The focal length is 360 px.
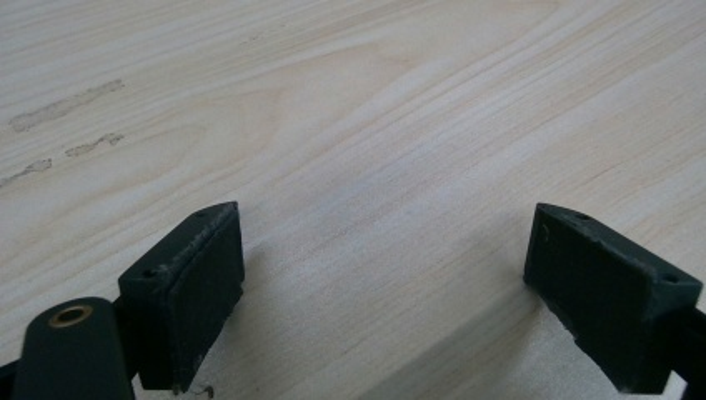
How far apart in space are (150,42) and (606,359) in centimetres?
18.8

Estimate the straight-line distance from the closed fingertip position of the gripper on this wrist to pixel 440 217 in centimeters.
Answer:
1.9

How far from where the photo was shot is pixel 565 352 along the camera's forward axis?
3.84 inches

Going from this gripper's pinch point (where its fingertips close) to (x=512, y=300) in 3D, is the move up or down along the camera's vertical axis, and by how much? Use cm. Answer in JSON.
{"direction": "down", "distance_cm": 2.2}

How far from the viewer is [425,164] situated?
12.5 centimetres

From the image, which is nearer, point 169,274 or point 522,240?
point 169,274

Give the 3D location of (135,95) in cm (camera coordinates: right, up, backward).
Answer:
(-8.5, 4.1, -14.0)

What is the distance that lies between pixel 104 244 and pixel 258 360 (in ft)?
0.204

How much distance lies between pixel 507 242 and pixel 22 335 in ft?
0.464

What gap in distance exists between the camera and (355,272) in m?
0.108

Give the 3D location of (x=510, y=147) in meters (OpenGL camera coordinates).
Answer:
(0.056, 0.019, -0.128)

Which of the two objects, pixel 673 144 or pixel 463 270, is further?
pixel 673 144

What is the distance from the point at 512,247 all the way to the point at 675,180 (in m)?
0.065

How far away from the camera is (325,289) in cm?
10.6

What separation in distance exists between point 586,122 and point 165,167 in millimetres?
153

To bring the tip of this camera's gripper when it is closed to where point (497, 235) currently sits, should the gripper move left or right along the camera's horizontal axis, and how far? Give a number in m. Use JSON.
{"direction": "right", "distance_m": 0.035}

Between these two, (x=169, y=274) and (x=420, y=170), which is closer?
(x=169, y=274)

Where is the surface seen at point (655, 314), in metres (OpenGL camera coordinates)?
(0.051, -0.019, -0.060)

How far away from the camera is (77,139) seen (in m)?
0.130

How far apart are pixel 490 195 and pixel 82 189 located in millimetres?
137

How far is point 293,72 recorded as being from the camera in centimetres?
14.5

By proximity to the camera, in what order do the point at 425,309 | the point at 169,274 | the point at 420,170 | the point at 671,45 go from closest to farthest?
1. the point at 169,274
2. the point at 425,309
3. the point at 420,170
4. the point at 671,45

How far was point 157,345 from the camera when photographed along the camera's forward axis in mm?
62

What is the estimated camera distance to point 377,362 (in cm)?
9.7

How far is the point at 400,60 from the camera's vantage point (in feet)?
0.485

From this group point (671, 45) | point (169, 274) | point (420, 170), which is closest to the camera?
point (169, 274)

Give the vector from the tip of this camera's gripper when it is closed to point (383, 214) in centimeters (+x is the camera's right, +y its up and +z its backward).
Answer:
(0.0, 0.3, -0.3)
